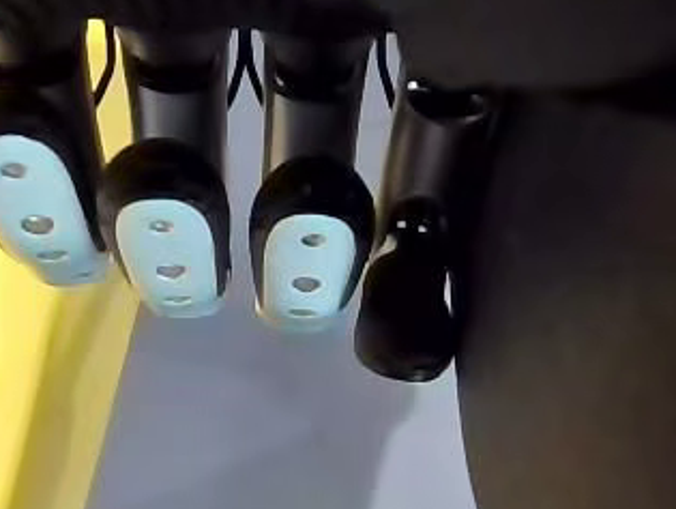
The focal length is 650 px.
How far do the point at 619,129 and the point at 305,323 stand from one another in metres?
0.064

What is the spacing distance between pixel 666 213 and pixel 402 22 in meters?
0.034

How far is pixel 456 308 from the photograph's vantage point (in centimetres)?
9.9

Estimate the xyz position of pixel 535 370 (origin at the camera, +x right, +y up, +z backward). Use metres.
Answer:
(0.023, -0.014, -0.076)

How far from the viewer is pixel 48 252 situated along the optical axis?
11.2cm

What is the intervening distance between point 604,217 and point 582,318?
1.1cm

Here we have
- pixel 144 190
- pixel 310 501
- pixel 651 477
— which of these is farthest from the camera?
pixel 310 501

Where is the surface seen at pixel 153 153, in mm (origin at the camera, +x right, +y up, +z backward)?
(-27, 14, -98)

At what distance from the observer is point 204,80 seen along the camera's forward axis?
0.108 meters

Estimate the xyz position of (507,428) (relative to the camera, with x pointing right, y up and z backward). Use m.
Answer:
(0.022, -0.022, -0.082)

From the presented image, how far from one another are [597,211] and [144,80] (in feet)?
0.235

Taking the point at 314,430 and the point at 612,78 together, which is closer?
the point at 612,78

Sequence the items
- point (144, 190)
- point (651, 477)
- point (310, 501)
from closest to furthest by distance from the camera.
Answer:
point (651, 477) → point (144, 190) → point (310, 501)

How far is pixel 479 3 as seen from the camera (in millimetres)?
67

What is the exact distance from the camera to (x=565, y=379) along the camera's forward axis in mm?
72

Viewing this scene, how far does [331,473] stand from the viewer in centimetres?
53.9

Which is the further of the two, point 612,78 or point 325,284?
point 325,284

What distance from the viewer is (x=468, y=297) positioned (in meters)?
0.093

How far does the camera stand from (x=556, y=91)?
0.237 ft

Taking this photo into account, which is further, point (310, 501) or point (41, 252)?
point (310, 501)

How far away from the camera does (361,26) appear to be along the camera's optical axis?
3.19 inches

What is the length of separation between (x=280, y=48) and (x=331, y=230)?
0.027 m
